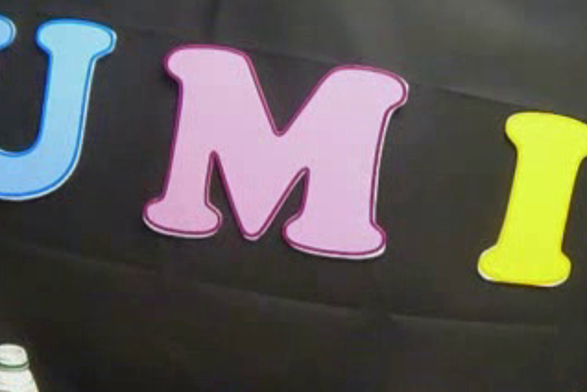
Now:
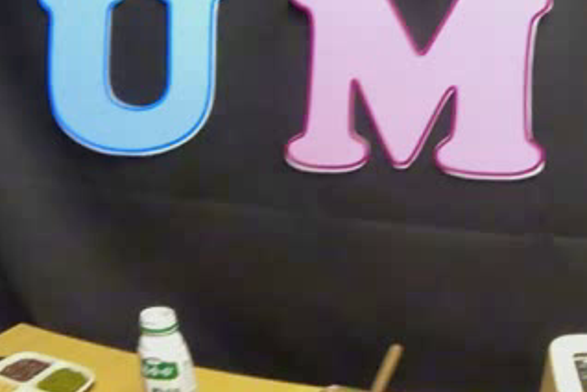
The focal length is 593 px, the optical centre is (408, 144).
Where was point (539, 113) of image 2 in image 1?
[385, 199]
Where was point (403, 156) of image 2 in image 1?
[253, 228]
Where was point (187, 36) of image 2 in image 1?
[63, 90]
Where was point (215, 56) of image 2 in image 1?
[86, 113]
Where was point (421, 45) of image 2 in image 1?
[280, 125]
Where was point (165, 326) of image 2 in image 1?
[17, 363]
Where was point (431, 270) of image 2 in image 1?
[268, 337]
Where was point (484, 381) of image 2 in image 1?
out of view
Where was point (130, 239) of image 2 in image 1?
out of view
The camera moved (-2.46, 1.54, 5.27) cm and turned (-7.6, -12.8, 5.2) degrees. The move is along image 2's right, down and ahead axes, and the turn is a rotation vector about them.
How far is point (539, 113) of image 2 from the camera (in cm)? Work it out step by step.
In image 1: (385, 199)
Lens distortion: too large to triangulate
Estimated depth ≈ 85.6 cm
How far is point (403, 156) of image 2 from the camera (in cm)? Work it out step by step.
In image 1: (253, 228)
Lens distortion: too large to triangulate
Estimated depth ≈ 86.6 cm
